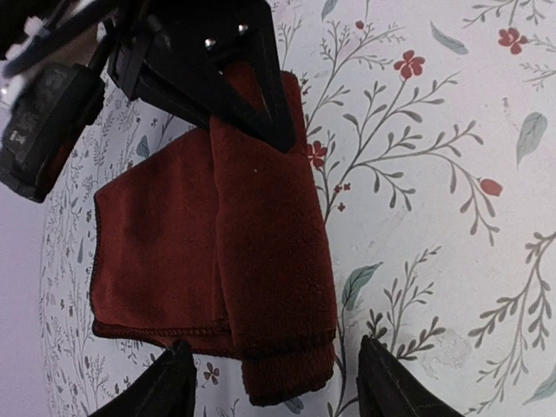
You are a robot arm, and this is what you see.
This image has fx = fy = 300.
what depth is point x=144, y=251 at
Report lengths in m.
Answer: It's roughly 0.198 m from the lens.
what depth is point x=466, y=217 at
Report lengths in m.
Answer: It's roughly 0.110 m from the lens.
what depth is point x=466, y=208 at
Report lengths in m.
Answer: It's roughly 0.111 m from the lens.
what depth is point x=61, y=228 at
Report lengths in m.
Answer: It's roughly 0.362 m from the lens.
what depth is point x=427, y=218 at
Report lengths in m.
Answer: It's roughly 0.119 m from the lens.
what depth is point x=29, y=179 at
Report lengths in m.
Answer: It's roughly 0.078 m from the lens.
